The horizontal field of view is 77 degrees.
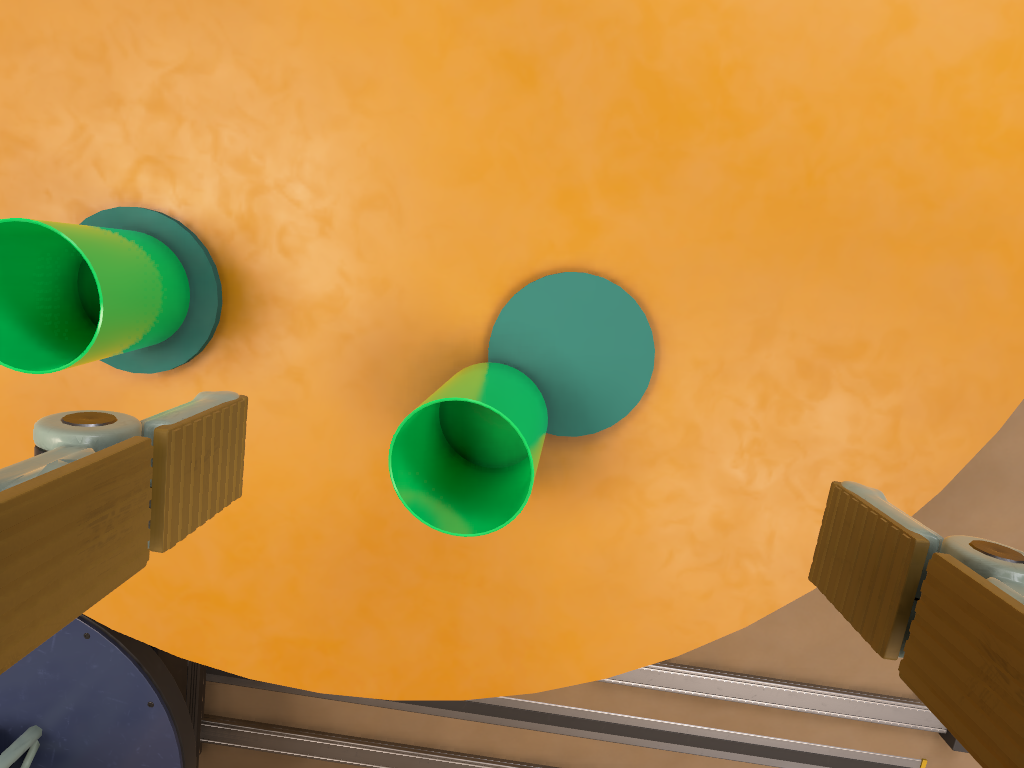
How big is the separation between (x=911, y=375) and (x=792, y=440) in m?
0.107

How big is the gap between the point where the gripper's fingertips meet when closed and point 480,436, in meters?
0.348

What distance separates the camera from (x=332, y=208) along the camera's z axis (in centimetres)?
52.0

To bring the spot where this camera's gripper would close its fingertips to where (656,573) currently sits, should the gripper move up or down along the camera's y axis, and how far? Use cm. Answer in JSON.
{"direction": "down", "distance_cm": 13.6}

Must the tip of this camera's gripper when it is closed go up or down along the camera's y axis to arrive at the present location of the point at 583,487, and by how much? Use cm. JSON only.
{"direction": "down", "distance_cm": 5.8}

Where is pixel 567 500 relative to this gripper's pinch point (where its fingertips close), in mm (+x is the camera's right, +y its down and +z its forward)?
(42, 69, 363)

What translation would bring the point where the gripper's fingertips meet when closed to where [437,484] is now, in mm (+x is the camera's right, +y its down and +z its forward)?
(-63, 45, 296)

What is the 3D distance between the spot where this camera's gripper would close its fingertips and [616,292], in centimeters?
34.4

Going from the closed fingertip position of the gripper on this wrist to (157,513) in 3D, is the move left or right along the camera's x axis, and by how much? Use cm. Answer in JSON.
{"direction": "left", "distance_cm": 9.2}

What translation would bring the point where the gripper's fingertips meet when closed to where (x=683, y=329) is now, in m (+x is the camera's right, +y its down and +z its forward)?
(0.134, -0.076, 0.331)

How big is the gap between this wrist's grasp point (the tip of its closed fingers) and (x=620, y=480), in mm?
372

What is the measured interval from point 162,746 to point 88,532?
0.919m

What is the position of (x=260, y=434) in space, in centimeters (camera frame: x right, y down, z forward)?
(-21.7, 4.4, 55.8)

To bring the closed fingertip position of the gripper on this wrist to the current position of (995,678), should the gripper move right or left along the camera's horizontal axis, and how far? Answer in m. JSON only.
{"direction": "right", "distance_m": 0.086}

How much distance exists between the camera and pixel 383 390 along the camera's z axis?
0.547 m

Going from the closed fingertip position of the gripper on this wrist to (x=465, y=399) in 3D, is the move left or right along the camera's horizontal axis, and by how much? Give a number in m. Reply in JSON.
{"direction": "left", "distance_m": 0.036}

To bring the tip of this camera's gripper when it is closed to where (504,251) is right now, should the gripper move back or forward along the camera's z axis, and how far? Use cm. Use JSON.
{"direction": "forward", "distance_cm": 32.4}

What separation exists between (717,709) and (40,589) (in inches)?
45.49

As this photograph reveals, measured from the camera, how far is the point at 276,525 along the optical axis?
0.574 metres

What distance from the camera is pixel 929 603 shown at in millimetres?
145
